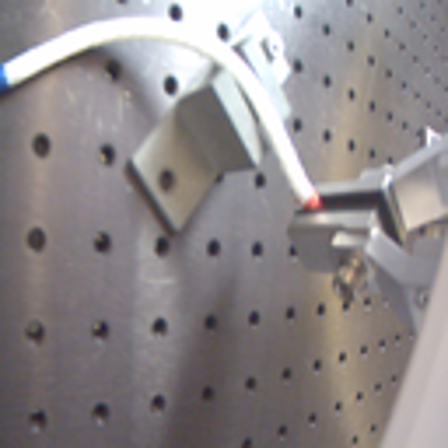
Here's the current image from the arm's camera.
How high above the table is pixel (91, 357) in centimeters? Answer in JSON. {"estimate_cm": 0.0}
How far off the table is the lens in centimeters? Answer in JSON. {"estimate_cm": 13.2}
